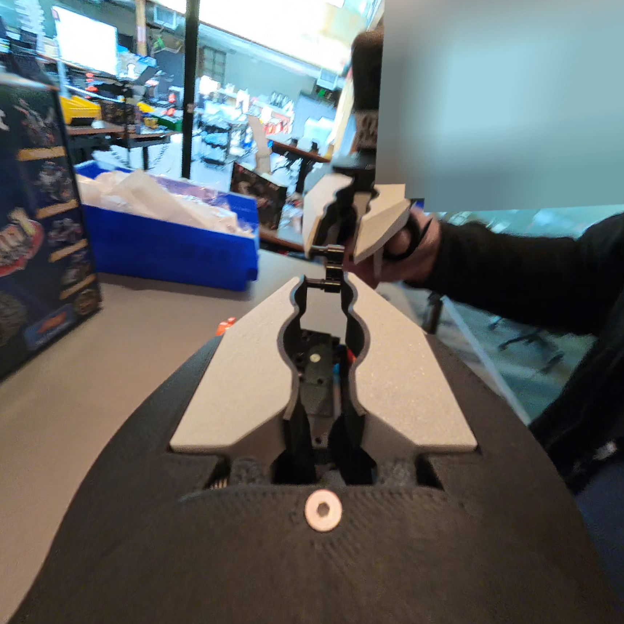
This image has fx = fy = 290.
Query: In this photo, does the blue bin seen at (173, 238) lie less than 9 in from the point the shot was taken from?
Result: nope
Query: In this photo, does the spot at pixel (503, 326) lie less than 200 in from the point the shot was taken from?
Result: yep
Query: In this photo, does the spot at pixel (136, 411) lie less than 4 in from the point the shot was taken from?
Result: yep
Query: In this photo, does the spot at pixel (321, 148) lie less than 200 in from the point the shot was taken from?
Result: yep
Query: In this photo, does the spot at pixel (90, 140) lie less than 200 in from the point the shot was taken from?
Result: yep
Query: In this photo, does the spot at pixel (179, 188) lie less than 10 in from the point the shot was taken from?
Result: nope
